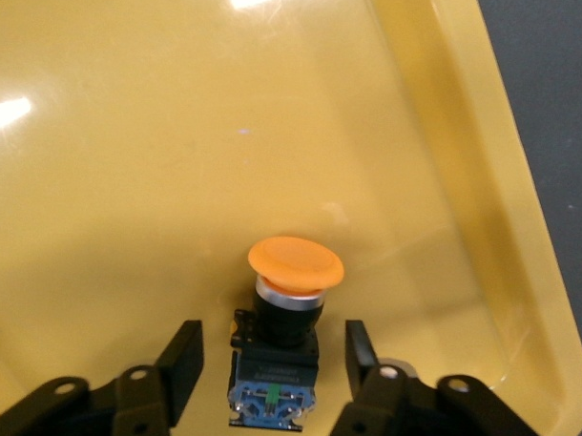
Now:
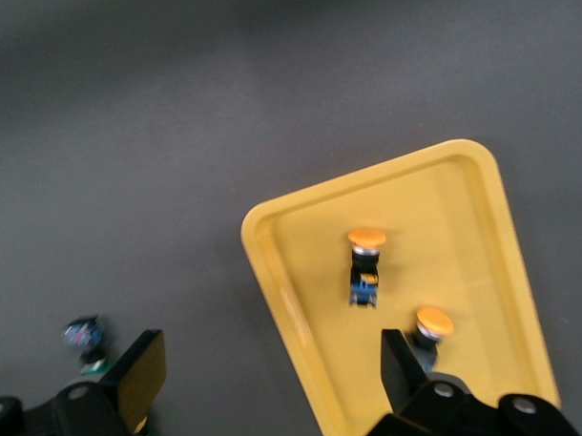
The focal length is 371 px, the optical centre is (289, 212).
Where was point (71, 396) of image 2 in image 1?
on the gripper
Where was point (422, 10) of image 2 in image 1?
out of view
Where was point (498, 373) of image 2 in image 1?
[459, 355]
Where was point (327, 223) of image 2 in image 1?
out of view
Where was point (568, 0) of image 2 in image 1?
out of view
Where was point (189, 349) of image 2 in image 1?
out of view
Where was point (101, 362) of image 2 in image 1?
out of view
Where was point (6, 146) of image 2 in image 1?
out of view
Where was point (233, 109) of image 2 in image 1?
out of view
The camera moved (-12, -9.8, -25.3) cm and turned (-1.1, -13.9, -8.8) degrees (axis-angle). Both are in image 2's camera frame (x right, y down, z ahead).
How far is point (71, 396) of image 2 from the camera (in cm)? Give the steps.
Same point in image 1: it moves with the camera, so can't triangulate
Depth by eye ≈ 10.3 cm
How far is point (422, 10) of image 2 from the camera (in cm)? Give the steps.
Same point in image 1: out of view, so can't triangulate
Depth by eye ≈ 34.9 cm
